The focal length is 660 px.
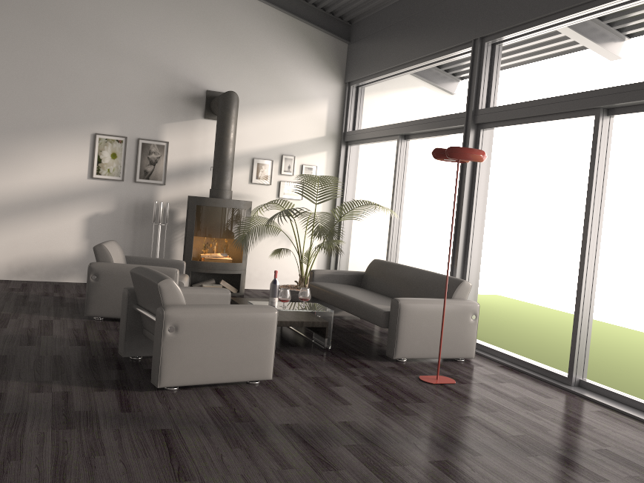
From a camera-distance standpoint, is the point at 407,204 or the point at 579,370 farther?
the point at 407,204

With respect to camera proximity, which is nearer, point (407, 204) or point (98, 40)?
point (98, 40)

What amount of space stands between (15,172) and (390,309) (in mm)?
5163

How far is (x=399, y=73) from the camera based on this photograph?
838 cm

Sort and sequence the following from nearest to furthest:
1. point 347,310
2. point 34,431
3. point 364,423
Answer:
point 34,431
point 364,423
point 347,310

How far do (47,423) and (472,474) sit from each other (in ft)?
7.23

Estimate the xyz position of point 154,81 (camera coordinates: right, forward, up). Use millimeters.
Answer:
(-2194, 8530, 2102)

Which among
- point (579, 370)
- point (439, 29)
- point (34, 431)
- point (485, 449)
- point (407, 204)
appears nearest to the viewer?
point (34, 431)

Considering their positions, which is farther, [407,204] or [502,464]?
[407,204]

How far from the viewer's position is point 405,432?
3.85 metres

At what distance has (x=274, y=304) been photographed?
19.2 feet

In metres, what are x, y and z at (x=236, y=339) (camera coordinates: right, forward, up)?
(-0.57, 4.38, -0.65)

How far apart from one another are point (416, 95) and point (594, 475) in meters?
7.40

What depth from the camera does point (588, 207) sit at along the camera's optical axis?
5.19 meters

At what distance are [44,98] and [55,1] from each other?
121cm

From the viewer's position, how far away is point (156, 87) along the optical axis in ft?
28.0

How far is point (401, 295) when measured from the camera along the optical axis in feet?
21.9

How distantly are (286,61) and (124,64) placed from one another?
2.22 m

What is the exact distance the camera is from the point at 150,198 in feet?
28.4

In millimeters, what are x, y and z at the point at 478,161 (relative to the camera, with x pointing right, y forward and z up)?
(1169, 4917, 602)

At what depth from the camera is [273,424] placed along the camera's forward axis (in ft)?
12.4

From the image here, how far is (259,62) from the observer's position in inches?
356

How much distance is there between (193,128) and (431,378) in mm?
5171
